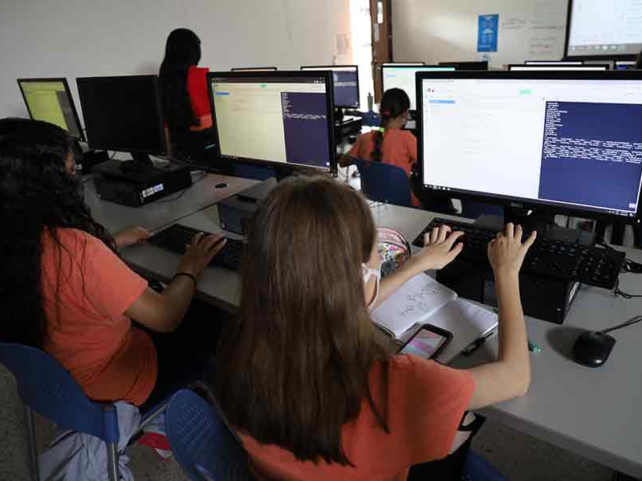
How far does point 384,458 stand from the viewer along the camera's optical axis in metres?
0.72

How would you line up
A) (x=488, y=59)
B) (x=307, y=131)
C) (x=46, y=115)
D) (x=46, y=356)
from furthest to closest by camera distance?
(x=488, y=59), (x=46, y=115), (x=307, y=131), (x=46, y=356)

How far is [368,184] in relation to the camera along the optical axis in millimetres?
2332

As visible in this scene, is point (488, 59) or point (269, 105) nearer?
point (269, 105)

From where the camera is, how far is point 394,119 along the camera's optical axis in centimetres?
273

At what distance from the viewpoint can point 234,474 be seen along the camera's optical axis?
0.76 m

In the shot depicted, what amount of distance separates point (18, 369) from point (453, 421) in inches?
36.4

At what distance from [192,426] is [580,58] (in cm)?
576

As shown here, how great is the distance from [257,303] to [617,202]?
0.85 metres

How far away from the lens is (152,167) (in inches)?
83.3

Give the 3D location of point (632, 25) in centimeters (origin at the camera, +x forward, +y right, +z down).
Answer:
(470, 311, -215)

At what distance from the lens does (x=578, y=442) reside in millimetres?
727

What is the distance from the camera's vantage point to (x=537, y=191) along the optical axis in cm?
115

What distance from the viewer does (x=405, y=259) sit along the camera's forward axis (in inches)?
49.0

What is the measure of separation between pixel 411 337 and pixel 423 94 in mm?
641

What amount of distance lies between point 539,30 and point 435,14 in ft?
4.26

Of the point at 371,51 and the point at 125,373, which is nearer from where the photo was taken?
the point at 125,373

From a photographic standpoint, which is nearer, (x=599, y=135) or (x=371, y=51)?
(x=599, y=135)

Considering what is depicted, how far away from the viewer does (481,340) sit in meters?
0.96

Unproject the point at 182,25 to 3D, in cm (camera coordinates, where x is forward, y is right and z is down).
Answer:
(417, -122, -191)

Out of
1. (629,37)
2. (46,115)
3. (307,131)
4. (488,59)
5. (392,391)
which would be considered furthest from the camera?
(488,59)

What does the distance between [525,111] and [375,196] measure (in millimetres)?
1288

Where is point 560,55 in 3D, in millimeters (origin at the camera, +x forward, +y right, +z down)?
(5387, 2735, -2112)
